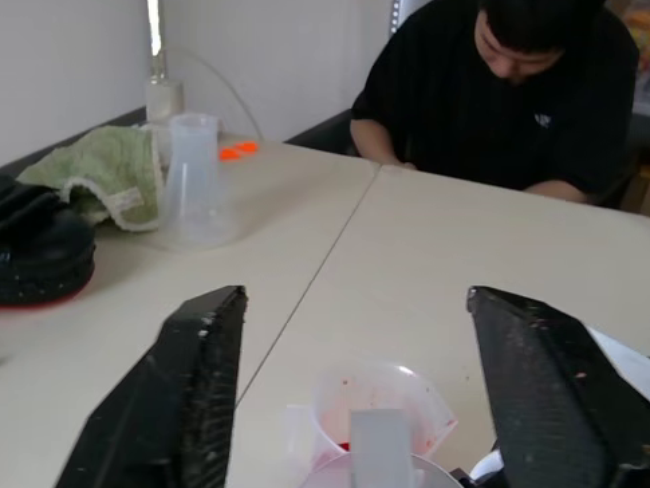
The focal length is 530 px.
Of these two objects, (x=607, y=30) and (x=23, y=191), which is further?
(x=607, y=30)

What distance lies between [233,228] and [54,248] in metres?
0.19

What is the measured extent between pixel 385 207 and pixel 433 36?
0.45 m

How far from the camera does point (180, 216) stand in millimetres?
554

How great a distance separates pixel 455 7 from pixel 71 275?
2.697 feet

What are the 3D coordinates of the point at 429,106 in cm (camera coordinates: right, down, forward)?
(20.2, -26.5, 103.1)

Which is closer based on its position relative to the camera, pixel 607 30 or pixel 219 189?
pixel 219 189

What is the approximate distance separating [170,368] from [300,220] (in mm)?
573

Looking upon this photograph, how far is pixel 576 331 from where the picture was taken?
0.08m

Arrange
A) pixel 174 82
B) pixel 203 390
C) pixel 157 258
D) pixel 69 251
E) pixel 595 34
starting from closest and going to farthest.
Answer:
pixel 203 390 → pixel 69 251 → pixel 157 258 → pixel 174 82 → pixel 595 34

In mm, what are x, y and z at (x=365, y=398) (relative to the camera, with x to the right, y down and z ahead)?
(25, 97, 325)

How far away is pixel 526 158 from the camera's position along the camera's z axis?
101.9 centimetres

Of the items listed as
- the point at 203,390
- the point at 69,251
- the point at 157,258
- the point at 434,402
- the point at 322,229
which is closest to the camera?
the point at 203,390

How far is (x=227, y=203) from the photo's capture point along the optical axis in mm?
586

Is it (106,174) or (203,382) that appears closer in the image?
(203,382)

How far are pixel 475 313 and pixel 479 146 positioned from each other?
0.99m

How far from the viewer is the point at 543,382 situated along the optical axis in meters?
0.07

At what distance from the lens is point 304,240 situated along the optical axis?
600 millimetres

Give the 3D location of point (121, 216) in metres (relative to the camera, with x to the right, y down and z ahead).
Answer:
(-0.214, -0.029, 0.549)

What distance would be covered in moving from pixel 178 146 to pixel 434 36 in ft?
2.07

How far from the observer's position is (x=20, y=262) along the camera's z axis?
42.1cm

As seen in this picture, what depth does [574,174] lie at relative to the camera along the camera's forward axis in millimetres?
985

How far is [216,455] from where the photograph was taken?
0.07 meters
